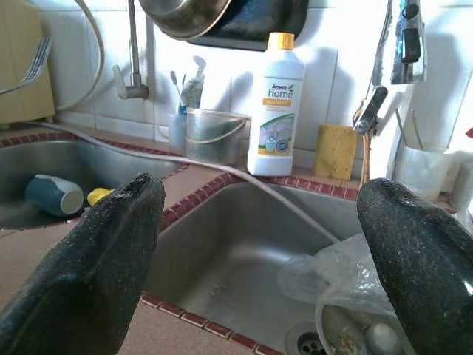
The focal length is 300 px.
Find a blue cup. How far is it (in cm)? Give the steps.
Position in the image: (56, 196)
Opposite edges: (49, 213), (60, 178)
Size in the image = sqrt((60 - 49)^2 + (213 - 178)^2) = 37 px
Actual size ≈ 7.5 cm
Depth = focal length * actual size / size in the image = 300 * 7.5 / 37 = 60.8 cm
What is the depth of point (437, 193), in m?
0.446
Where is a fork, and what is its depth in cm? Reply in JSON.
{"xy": [40, 59], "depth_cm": 70.1}
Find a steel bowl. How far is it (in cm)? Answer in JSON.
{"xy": [185, 20], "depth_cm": 51.7}
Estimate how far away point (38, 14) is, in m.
0.697
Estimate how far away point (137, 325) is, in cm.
20.6
